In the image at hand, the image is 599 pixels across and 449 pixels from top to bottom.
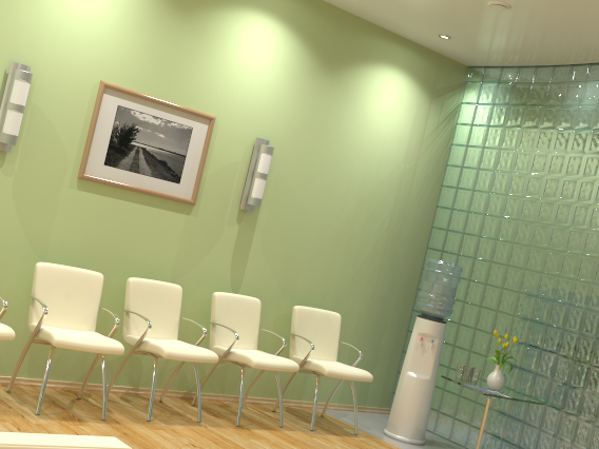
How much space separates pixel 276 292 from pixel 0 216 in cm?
248

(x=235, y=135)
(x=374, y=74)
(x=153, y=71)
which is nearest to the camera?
(x=153, y=71)

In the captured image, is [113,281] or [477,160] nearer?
[113,281]

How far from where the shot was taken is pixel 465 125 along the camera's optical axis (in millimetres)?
8732

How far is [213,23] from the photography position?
22.9 ft

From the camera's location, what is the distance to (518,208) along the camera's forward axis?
805 cm

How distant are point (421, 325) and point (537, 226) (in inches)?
50.2

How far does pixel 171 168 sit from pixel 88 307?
49.0 inches

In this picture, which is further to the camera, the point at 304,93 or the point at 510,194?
the point at 510,194

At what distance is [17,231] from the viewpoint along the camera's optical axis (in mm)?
6238

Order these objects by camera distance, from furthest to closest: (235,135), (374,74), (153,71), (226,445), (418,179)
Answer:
(418,179), (374,74), (235,135), (153,71), (226,445)

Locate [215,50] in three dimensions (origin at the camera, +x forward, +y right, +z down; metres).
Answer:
(7.03, -0.63, -1.32)

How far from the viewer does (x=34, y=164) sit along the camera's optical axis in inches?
246

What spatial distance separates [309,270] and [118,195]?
77.2 inches

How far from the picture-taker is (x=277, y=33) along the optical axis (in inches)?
290

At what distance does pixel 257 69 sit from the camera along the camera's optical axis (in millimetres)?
7302

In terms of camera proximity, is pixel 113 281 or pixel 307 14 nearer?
pixel 113 281

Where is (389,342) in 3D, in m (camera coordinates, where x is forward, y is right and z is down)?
(8.69, 0.83, 1.09)

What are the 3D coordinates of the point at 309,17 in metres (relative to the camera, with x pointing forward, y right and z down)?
(7.55, 0.08, -1.68)

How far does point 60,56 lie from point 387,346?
4104mm

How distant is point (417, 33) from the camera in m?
7.99

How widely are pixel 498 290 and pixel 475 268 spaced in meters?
0.36

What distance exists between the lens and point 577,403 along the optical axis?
7013 millimetres
